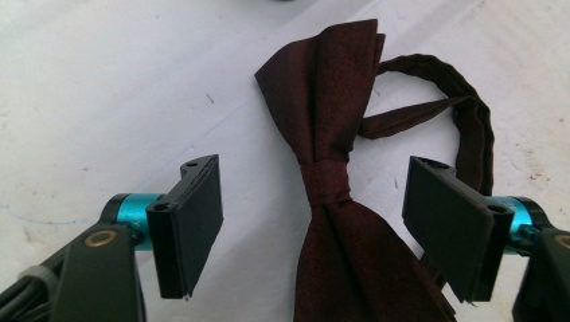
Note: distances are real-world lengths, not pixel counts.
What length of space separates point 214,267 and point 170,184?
40 millimetres

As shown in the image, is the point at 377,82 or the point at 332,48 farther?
the point at 377,82

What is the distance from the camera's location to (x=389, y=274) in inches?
3.25

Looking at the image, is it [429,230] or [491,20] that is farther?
[491,20]

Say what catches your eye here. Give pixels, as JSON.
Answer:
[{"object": "dark red bow tie", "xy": [336, 168]}]

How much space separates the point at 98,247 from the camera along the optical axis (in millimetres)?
61

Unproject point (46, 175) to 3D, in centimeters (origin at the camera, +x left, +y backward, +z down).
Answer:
(9.8, -11.9, 0.6)

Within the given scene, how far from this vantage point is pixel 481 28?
0.168m

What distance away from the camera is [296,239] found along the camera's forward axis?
129 millimetres

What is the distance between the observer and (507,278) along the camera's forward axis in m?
0.139

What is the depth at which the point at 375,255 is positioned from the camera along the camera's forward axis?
84mm

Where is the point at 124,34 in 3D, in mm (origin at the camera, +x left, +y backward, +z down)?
(75, -135, -59)

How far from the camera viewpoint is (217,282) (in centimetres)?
12.1

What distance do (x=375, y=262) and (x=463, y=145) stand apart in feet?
0.323

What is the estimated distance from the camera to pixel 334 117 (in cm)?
11.1

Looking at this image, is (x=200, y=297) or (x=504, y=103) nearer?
(x=200, y=297)

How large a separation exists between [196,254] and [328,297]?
0.041 metres

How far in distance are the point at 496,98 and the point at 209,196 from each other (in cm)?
16.3
